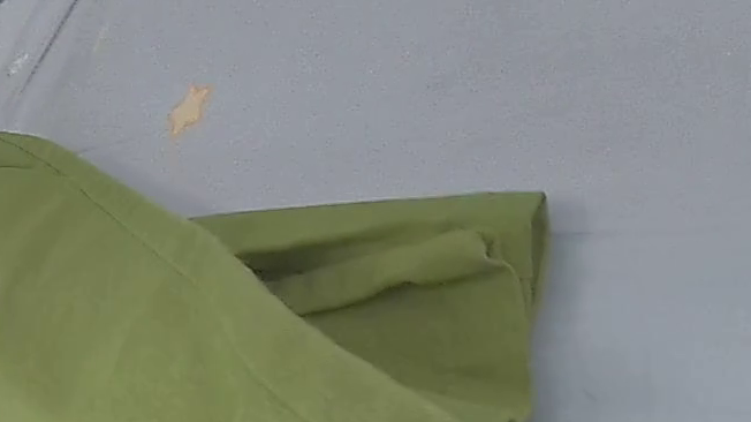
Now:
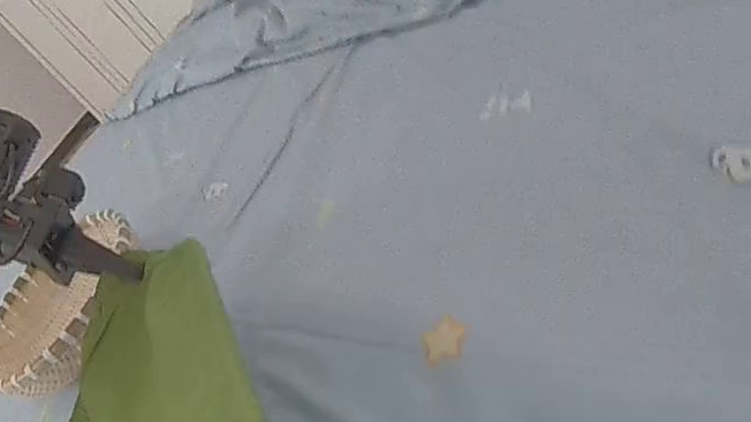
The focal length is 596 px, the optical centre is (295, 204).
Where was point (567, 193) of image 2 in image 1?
out of view
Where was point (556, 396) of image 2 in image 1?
[296, 120]
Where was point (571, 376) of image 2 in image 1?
[314, 94]
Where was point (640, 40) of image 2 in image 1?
out of view
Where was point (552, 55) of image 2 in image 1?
out of view
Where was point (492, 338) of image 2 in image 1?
[235, 88]
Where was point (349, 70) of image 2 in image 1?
out of view
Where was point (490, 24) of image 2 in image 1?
out of view
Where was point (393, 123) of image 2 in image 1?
out of view
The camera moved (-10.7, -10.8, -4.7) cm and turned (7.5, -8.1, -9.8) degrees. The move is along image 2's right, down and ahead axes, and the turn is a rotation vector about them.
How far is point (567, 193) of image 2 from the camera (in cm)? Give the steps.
Same point in image 1: out of view, so can't triangulate
Estimated depth: about 40.9 cm
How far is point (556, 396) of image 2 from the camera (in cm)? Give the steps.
Same point in image 1: (296, 120)
Lens distortion: too large to triangulate
Estimated depth: about 31.4 cm
